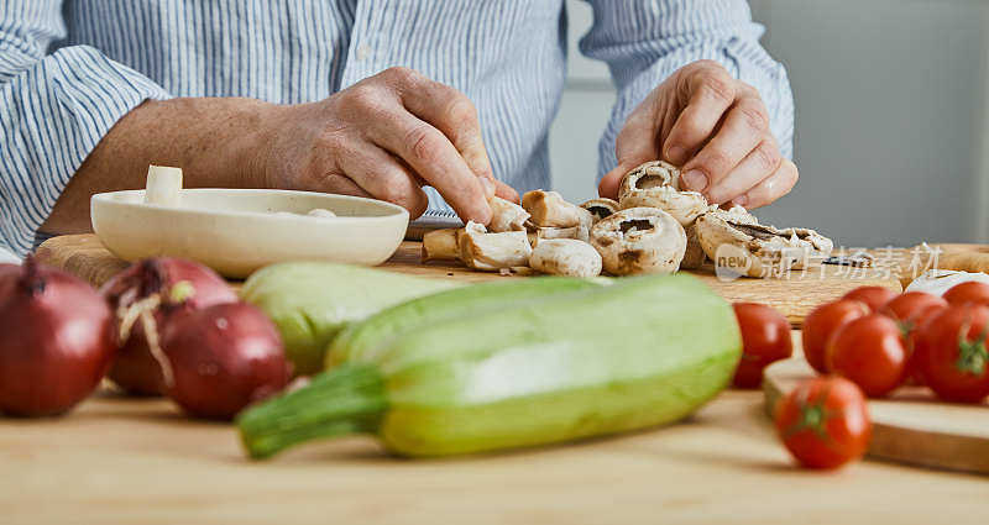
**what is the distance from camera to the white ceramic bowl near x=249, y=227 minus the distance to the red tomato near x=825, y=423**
~0.361 metres

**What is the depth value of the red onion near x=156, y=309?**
~0.755 metres

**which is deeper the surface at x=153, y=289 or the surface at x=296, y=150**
the surface at x=296, y=150

